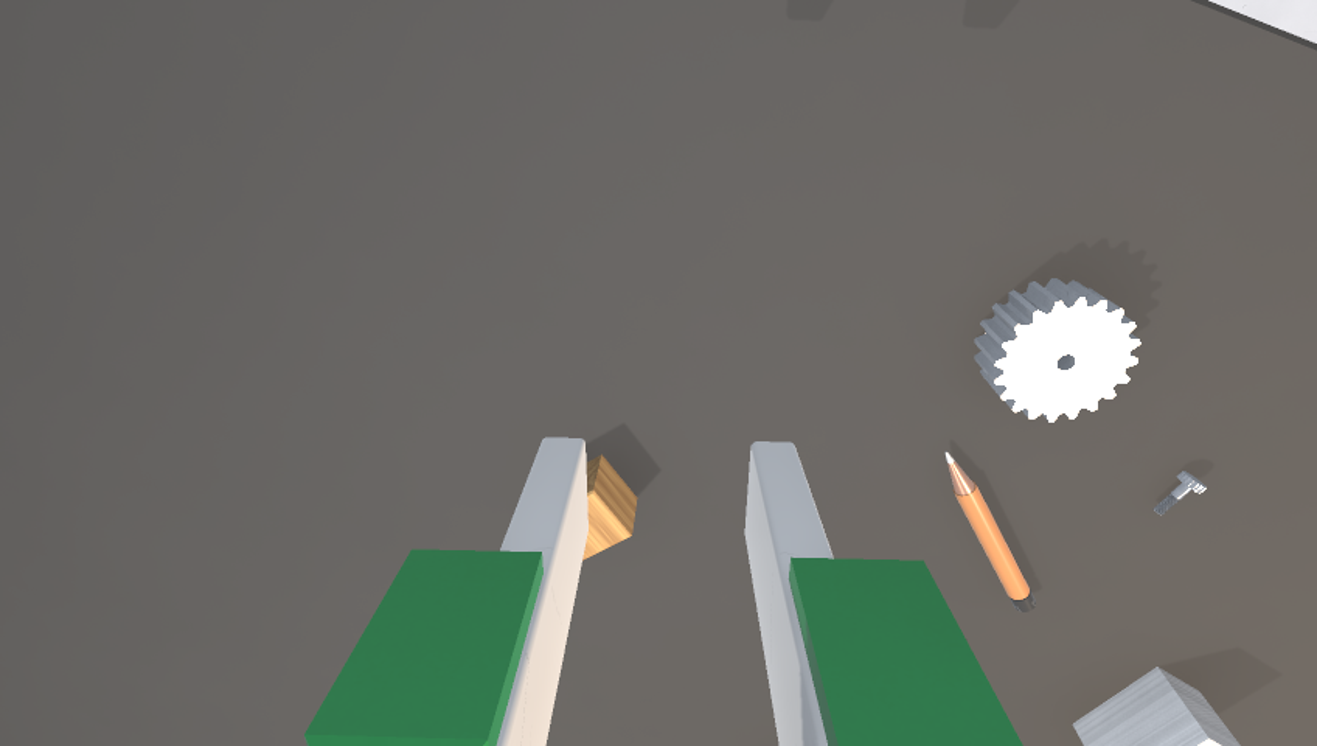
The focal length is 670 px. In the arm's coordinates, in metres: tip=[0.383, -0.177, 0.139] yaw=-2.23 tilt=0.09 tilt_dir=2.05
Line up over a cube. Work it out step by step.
Cube: pixel (608, 507)
Where the gripper would land: (682, 295)
Offset right in the image ≈ -0.027 m
Offset up in the image ≈ -0.079 m
Image right, in the arm's axes = (cos(yaw), sin(yaw)) = (cos(-2.23), sin(-2.23)) = (-0.612, -0.790)
Image up, in the arm's axes = (-sin(yaw), cos(yaw)) = (0.790, -0.612)
Move = offset right · image right + offset up · image up = -0.027 · (-0.612, -0.790) + (-0.079) · (0.790, -0.612) = (-0.046, 0.070) m
Target = tip + move = (0.383, -0.177) + (-0.046, 0.070) = (0.337, -0.107) m
Distance to move = √((-0.046)² + 0.070²) = 0.084 m
Already lined up (within 0.02 m)? 0.084 ≥ 0.02, so no
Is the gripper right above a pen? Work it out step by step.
Pen: pixel (990, 538)
Where the gripper would land: (682, 295)
Offset right in the image ≈ 0.130 m
Offset up in the image ≈ -0.099 m
Image right, in the arm's axes = (cos(yaw), sin(yaw)) = (cos(-2.23), sin(-2.23)) = (-0.612, -0.790)
Image up, in the arm's axes = (-sin(yaw), cos(yaw)) = (0.790, -0.612)
Move = offset right · image right + offset up · image up = 0.130 · (-0.612, -0.790) + (-0.099) · (0.790, -0.612) = (-0.158, -0.042) m
Target = tip + move = (0.383, -0.177) + (-0.158, -0.042) = (0.225, -0.219) m
Distance to move = √((-0.158)² + (-0.042)²) = 0.163 m
Lined up (within 0.02 m)? 0.163 ≥ 0.02, so no
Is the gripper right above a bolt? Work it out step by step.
Bolt: pixel (1181, 491)
Where the gripper would land: (682, 295)
Offset right in the image ≈ 0.199 m
Offset up in the image ≈ -0.074 m
Image right, in the arm's axes = (cos(yaw), sin(yaw)) = (cos(-2.23), sin(-2.23)) = (-0.612, -0.790)
Image up, in the arm's axes = (-sin(yaw), cos(yaw)) = (0.790, -0.612)
Move = offset right · image right + offset up · image up = 0.199 · (-0.612, -0.790) + (-0.074) · (0.790, -0.612) = (-0.180, -0.112) m
Target = tip + move = (0.383, -0.177) + (-0.180, -0.112) = (0.203, -0.289) m
Distance to move = √((-0.180)² + (-0.112)²) = 0.212 m
Lined up (within 0.02 m)? 0.212 ≥ 0.02, so no
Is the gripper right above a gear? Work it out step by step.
Gear: pixel (1056, 350)
Where the gripper would land: (682, 295)
Offset right in the image ≈ 0.129 m
Offset up in the image ≈ -0.009 m
Image right, in the arm's axes = (cos(yaw), sin(yaw)) = (cos(-2.23), sin(-2.23)) = (-0.612, -0.790)
Image up, in the arm's axes = (-sin(yaw), cos(yaw)) = (0.790, -0.612)
Move = offset right · image right + offset up · image up = 0.129 · (-0.612, -0.790) + (-0.009) · (0.790, -0.612) = (-0.086, -0.096) m
Target = tip + move = (0.383, -0.177) + (-0.086, -0.096) = (0.297, -0.273) m
Distance to move = √((-0.086)² + (-0.096)²) = 0.129 m
Lined up (within 0.02 m)? 0.129 ≥ 0.02, so no
